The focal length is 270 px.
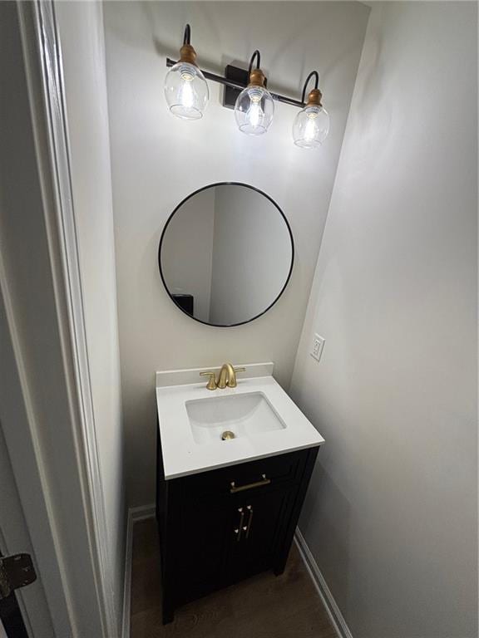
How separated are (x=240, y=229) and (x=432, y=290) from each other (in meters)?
0.74

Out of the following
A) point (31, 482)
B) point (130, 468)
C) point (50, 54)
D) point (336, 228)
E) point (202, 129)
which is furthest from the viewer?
point (130, 468)

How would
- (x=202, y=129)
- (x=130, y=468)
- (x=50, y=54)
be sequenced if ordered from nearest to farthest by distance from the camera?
(x=50, y=54) → (x=202, y=129) → (x=130, y=468)

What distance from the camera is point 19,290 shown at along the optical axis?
1.06ft

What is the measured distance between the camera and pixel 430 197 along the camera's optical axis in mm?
798

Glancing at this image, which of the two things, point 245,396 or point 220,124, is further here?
point 245,396

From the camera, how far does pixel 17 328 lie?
0.34m

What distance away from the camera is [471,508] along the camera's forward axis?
2.28ft

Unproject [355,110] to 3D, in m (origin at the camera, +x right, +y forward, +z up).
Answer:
(0.46, 1.06, 0.83)

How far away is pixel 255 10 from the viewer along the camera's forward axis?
89 centimetres

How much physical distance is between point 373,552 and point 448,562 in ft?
1.03

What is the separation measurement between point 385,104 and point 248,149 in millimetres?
500

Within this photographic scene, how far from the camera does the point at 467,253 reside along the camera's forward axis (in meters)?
0.71

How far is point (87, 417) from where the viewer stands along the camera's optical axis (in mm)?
456

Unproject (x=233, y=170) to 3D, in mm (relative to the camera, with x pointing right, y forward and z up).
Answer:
(-24, 1043, 580)

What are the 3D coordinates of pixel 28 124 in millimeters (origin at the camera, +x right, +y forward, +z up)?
(-225, 285, 208)

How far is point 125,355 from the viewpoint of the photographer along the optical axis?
1.15 metres

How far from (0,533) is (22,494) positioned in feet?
0.29

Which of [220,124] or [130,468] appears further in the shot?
[130,468]

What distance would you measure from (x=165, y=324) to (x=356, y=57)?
129 cm

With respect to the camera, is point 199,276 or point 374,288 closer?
point 374,288

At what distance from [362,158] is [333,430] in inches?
44.6

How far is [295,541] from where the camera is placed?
4.79 ft
